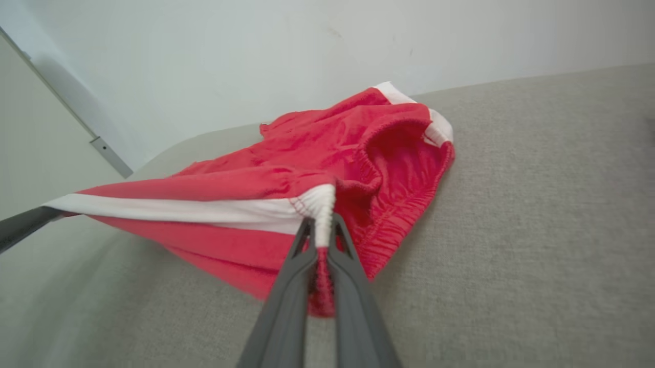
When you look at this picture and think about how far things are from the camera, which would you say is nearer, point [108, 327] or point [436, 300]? point [436, 300]
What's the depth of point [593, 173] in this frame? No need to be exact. ~154 millimeters
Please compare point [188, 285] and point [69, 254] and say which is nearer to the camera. point [188, 285]
